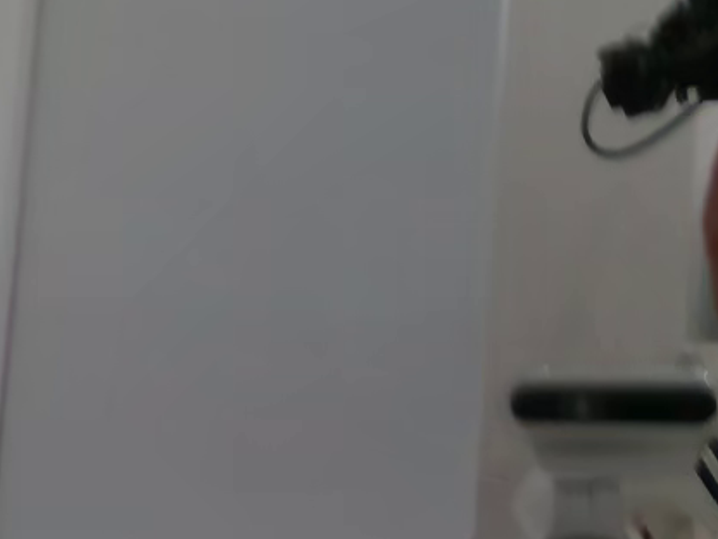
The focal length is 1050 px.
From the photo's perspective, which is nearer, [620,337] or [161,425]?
[161,425]

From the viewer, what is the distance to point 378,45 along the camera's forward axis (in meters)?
0.831

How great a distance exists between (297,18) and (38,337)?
329 millimetres

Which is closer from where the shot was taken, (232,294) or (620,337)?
(232,294)

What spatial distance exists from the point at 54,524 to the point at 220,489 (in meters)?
0.137

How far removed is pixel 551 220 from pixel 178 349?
0.954 meters

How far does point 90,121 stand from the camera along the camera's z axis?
0.850m

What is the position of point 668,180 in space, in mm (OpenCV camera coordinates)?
(479, -138, 1653)

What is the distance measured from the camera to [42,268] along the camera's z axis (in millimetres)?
844

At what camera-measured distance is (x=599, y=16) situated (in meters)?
1.712

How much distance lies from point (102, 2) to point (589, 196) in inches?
38.82

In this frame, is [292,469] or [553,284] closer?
[292,469]

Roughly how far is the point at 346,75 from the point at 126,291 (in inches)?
9.62

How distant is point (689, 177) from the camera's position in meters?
1.650

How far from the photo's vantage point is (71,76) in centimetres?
85.5

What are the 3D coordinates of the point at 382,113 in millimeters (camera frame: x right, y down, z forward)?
(18, -122, 825)

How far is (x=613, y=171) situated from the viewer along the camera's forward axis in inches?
65.42

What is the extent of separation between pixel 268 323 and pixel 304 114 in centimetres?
16.8

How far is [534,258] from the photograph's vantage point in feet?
5.424

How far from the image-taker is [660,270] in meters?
1.632

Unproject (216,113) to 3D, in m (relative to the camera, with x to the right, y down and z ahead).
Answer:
(-0.114, -0.125, 0.840)
